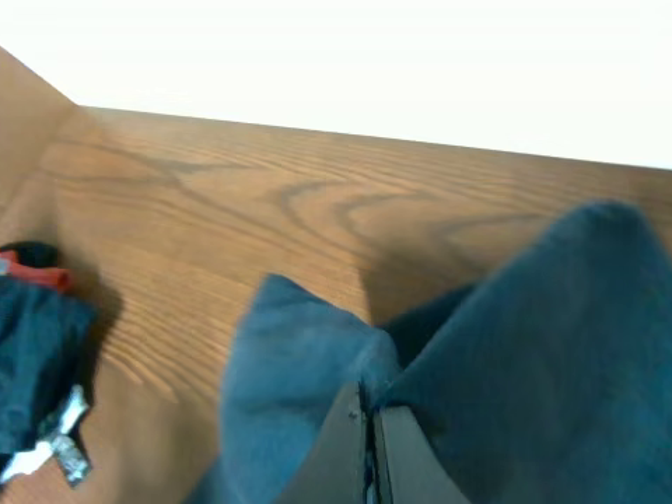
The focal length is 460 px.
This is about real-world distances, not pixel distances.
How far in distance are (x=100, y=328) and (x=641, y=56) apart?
0.620 meters

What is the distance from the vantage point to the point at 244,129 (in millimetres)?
624

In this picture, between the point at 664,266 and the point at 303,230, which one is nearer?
the point at 664,266

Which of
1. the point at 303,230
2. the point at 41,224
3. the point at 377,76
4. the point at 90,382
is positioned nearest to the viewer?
the point at 377,76

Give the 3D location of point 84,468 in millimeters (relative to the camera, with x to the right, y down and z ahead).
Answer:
(-268, 232, 503)

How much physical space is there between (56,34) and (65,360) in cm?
41.4

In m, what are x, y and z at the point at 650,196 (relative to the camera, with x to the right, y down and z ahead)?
(0.275, -0.048, 0.377)

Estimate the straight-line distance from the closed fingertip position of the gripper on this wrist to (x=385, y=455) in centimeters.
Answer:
2.9

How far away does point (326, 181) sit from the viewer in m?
0.530

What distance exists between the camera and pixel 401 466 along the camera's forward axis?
0.062 m

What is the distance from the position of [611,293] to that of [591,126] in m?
0.143

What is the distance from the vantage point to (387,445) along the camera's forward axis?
69 mm

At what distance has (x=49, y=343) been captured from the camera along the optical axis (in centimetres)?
51.1

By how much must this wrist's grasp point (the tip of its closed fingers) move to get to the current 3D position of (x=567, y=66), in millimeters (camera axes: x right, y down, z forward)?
(169, -174, 234)

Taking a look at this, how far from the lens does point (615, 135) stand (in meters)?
0.371

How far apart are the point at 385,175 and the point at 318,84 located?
12.0cm

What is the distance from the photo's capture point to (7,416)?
1.610 feet

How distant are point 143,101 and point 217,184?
0.219 meters

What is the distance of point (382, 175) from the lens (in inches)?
19.74

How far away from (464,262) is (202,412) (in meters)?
0.304

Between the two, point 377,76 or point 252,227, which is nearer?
point 377,76

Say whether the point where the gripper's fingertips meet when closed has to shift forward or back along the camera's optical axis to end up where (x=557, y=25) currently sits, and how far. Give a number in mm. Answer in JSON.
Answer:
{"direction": "forward", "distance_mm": 207}

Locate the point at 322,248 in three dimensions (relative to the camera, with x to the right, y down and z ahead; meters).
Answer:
(-0.013, -0.004, 0.494)

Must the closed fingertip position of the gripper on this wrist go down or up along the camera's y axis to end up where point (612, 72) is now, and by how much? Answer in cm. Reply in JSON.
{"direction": "up", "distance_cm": 16.6}

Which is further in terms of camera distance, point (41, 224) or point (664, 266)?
point (41, 224)

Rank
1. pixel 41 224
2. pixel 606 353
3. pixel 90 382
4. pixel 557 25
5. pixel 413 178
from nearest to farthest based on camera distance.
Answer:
pixel 557 25
pixel 606 353
pixel 413 178
pixel 90 382
pixel 41 224

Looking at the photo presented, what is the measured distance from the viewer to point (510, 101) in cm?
38.7
